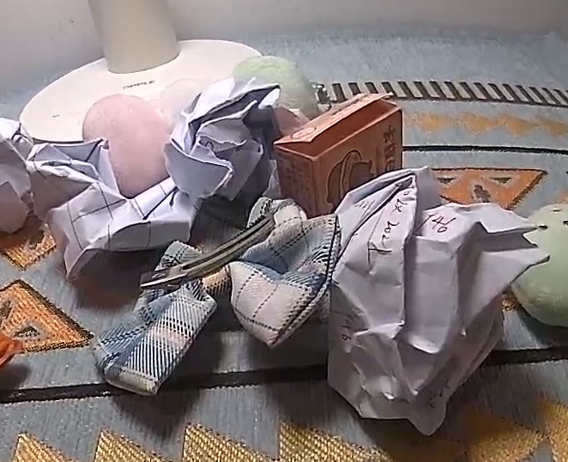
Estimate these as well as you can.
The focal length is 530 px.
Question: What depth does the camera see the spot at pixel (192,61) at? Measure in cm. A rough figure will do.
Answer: That's 33 centimetres.

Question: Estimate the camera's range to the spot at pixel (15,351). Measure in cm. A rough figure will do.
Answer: It's 15 centimetres away.

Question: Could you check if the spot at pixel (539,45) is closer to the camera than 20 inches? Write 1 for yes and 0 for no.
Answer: 1

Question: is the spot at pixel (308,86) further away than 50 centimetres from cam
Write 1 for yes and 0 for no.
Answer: 0

